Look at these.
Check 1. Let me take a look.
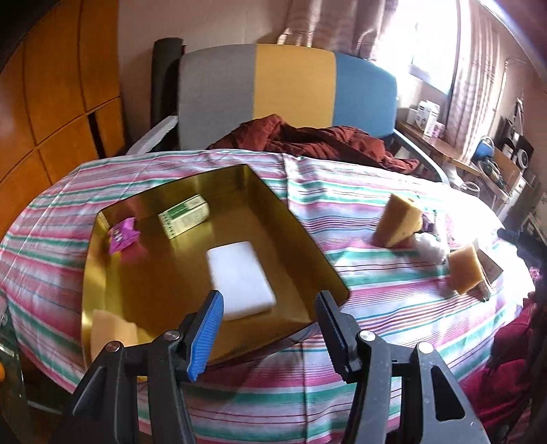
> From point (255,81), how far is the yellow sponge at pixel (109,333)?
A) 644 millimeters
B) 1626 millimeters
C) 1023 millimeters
C)
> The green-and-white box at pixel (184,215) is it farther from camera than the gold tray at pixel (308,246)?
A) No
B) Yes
B)
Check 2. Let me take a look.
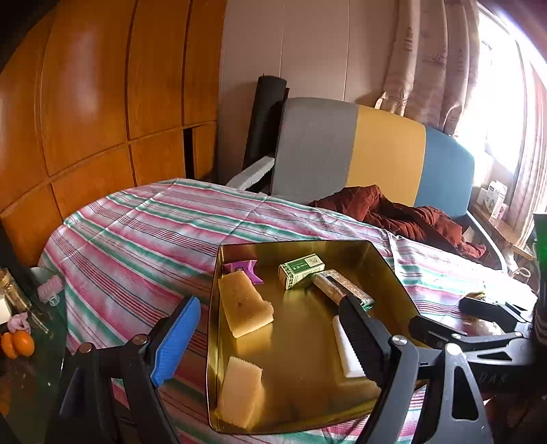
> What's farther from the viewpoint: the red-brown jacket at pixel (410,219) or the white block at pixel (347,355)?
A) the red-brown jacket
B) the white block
A)
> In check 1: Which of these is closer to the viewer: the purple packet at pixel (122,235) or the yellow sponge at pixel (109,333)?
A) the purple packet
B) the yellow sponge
B)
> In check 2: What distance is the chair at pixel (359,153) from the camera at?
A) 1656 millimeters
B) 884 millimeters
B)
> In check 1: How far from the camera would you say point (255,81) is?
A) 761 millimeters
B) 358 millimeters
A)
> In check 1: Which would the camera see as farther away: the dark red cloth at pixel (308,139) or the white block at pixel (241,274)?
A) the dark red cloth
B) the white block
A)
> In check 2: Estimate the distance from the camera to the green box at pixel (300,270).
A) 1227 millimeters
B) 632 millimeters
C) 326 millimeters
C)
